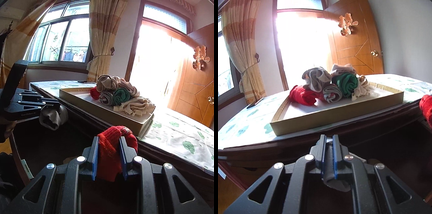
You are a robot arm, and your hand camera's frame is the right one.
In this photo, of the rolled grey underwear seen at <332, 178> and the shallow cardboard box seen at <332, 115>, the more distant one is the shallow cardboard box.
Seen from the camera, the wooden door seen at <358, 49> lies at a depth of 987 millimetres.
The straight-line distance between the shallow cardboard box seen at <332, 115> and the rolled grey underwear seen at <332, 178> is 116 millimetres.
